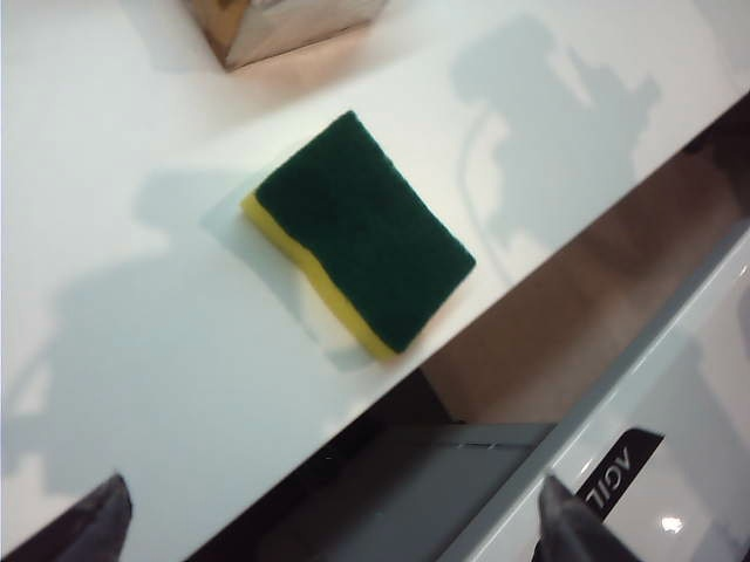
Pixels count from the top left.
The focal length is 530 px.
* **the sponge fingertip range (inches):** 6.9
